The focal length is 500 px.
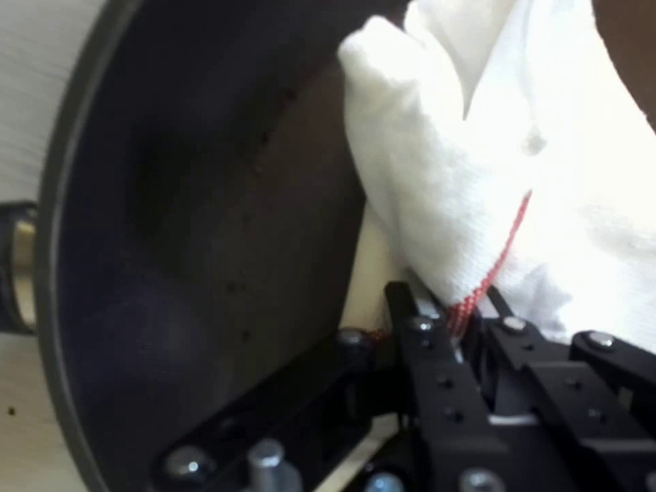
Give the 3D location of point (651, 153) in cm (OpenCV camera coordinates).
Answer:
(9.6, -2.8, 14.6)

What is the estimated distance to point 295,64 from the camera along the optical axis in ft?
0.54

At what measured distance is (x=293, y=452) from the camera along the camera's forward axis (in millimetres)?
92

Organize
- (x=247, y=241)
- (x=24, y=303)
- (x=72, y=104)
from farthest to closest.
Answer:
(x=247, y=241), (x=24, y=303), (x=72, y=104)

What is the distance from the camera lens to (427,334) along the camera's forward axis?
12.3 cm

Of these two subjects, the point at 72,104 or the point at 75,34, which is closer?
the point at 72,104

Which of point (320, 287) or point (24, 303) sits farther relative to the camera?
point (320, 287)

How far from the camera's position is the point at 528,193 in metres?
0.14

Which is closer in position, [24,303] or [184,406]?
[24,303]

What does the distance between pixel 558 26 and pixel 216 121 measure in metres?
0.11

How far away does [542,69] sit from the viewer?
0.459 ft

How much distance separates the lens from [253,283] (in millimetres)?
190

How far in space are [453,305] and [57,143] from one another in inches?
4.55

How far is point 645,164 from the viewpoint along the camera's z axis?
0.15 m

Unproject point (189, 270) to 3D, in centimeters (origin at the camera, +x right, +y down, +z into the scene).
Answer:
(-5.0, 0.9, 18.5)

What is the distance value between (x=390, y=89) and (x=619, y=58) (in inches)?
2.92

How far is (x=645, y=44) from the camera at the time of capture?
5.79 inches

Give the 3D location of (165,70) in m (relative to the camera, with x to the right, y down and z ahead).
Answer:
(-0.046, -0.050, 0.145)

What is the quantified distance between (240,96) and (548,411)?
0.420 feet

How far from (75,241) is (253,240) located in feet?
0.19

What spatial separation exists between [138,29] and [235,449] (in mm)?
105

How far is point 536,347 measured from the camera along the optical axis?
119 mm

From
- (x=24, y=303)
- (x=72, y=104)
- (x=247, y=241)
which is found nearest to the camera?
(x=72, y=104)
